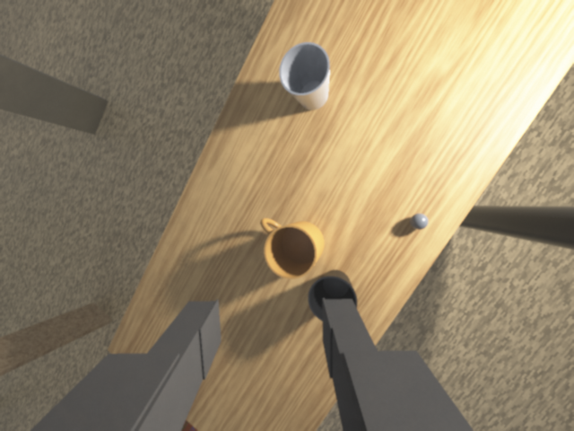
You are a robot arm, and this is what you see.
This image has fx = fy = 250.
camera to the ball at (419, 221) distance pls
Answer: Roughly 42.8 centimetres
Where along the depth axis is the cup at (330, 290), counting from the camera?
Answer: Roughly 49.5 centimetres
Checking: how far is the surface at (554, 378) from my camera right now?
Answer: Roughly 119.0 centimetres
what is distance of the mug at (292, 248) to the camera
Answer: Roughly 51.1 centimetres
Estimate depth: the surface at (40, 74).
Answer: Roughly 140.8 centimetres
what is distance of the surface at (247, 278) to the camera
Answer: Roughly 54.4 centimetres
